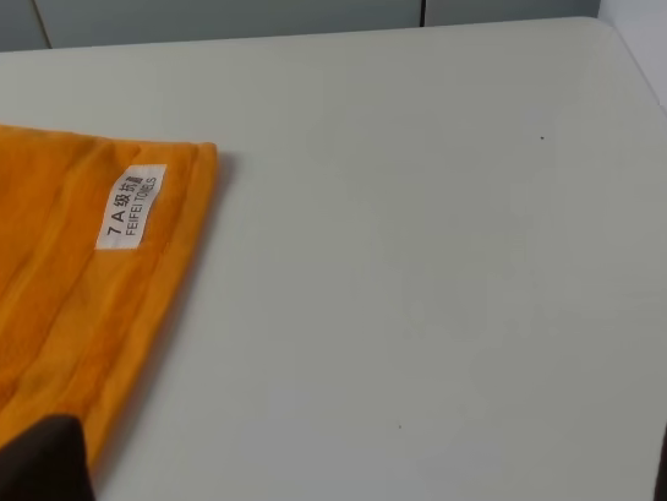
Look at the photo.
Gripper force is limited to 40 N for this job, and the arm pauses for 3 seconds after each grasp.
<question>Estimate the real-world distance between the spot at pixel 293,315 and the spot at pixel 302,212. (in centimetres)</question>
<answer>8.5 cm</answer>
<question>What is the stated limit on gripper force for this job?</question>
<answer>40 N</answer>
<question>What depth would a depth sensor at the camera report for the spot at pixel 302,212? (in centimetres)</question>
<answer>47.5 cm</answer>
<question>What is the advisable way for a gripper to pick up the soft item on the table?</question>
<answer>Pinch a folded edge gently</answer>
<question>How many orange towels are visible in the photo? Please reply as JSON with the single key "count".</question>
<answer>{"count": 1}</answer>
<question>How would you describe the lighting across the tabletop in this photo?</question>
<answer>Fairly even and soft</answer>
